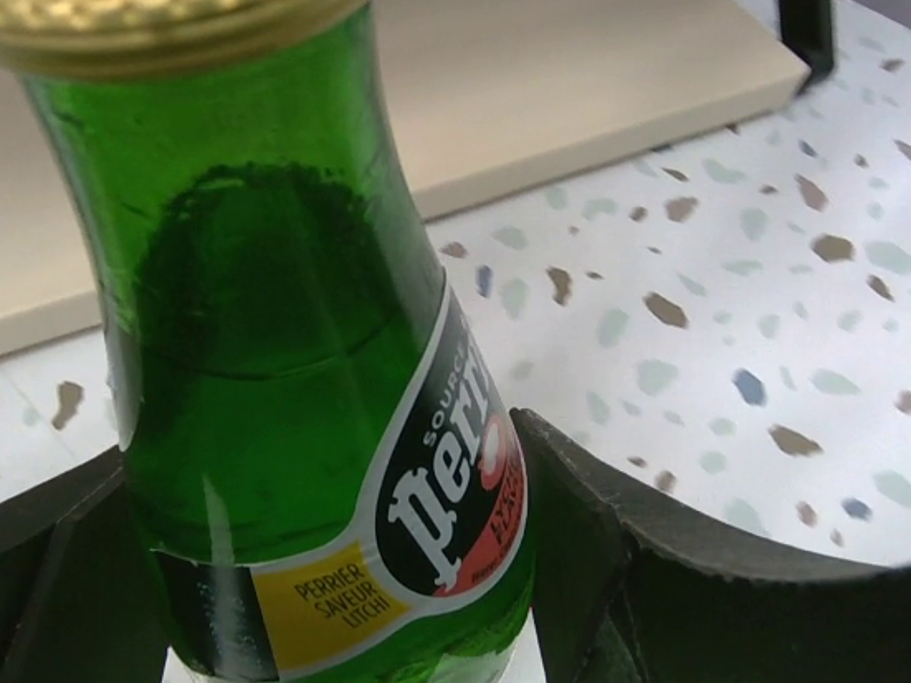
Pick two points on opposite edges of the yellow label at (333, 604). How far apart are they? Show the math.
True size ≈ 1.4 cm
Edges: (266, 624), (383, 590)
Size in the image = √((383 - 266)² + (624 - 590)²) = 122 px
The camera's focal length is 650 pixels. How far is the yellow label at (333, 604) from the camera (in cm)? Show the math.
Depth = focal length × true size / size in the image = 650 × 1.4 / 122 = 7.5 cm
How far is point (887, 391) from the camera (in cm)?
26.9
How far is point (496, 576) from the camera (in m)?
0.083
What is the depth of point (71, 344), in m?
0.256
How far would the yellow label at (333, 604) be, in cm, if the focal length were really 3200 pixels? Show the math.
Depth = focal length × true size / size in the image = 3200 × 1.4 / 122 = 36.7 cm
